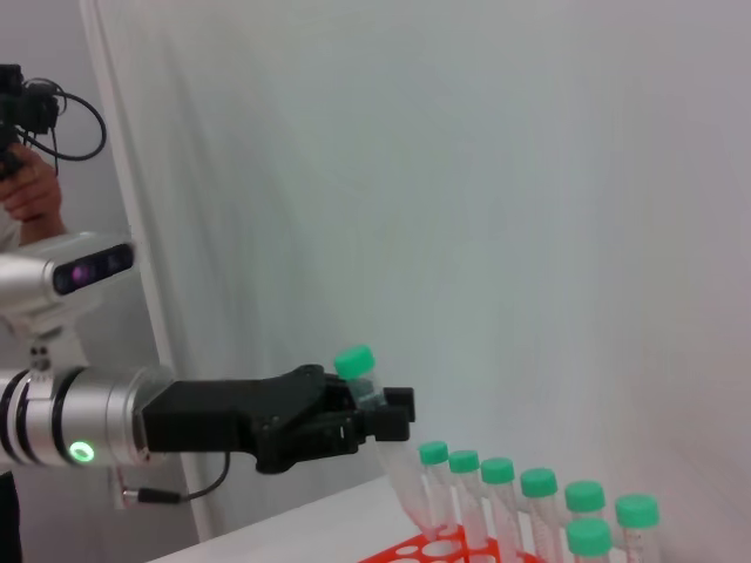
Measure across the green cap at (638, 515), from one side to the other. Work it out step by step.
Actual size ≈ 1.8 cm
Edges: (638, 495), (638, 528)
Apparent size = 528 - 495 = 33 px
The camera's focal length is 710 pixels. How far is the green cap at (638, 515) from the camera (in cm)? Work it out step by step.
Depth = focal length * actual size / apparent size = 710 * 1.8 / 33 = 38.7 cm
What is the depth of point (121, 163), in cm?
185.2
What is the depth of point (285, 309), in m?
1.149
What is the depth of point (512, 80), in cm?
63.6
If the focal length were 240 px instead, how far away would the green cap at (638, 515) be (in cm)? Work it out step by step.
Depth = focal length * actual size / apparent size = 240 * 1.8 / 33 = 13.1 cm
